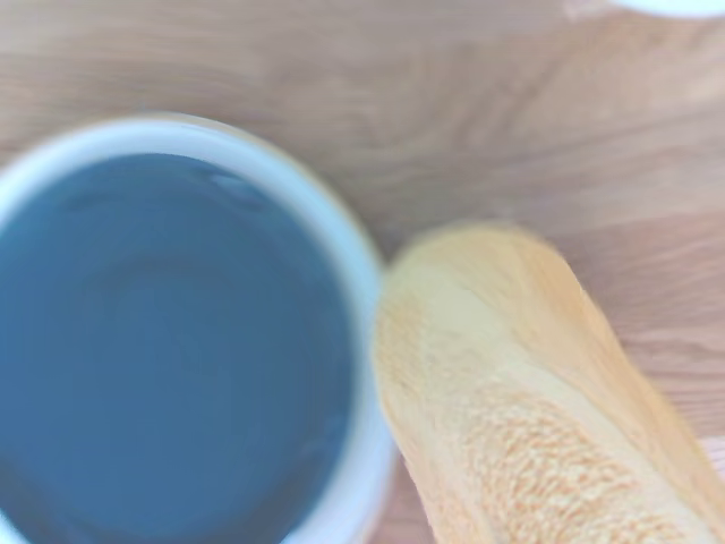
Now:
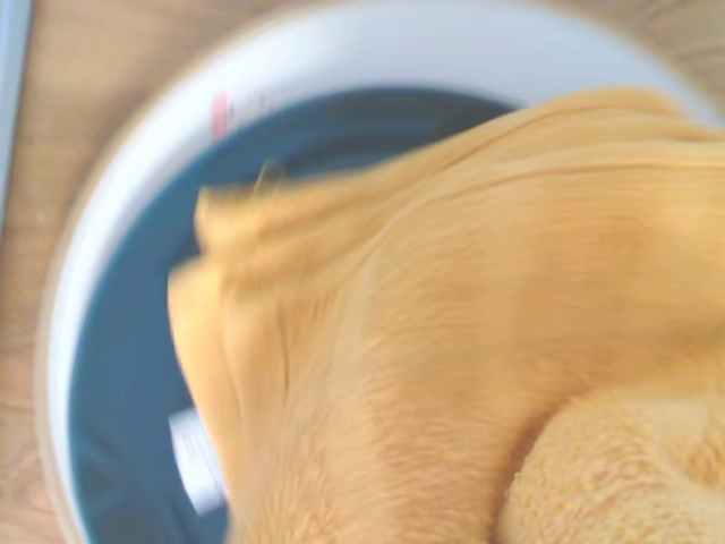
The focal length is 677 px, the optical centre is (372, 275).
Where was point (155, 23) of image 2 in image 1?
out of view
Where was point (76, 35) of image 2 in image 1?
out of view
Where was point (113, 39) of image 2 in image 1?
out of view
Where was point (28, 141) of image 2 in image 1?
out of view
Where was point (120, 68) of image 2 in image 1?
out of view
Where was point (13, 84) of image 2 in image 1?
out of view
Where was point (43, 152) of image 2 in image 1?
out of view
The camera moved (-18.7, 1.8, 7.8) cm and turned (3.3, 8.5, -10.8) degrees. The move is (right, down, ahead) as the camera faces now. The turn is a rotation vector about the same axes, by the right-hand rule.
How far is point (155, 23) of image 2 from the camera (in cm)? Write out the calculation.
In image 1: out of view, so can't triangulate
Depth by eye ≈ 25.5 cm
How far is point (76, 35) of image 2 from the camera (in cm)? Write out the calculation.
In image 1: out of view, so can't triangulate
Depth by eye ≈ 25.3 cm
